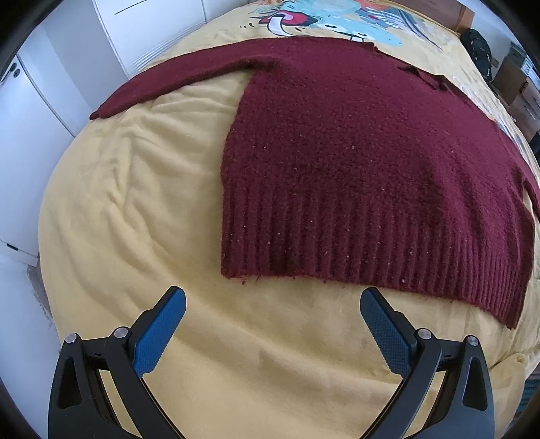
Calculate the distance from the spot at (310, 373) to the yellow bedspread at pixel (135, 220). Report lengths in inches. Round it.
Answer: 9
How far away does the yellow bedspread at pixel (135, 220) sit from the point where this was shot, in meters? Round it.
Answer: 0.20
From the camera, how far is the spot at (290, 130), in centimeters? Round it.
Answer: 20
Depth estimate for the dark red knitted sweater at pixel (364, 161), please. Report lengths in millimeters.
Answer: 178
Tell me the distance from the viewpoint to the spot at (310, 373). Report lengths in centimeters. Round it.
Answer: 13
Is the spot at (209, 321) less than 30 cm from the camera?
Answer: yes
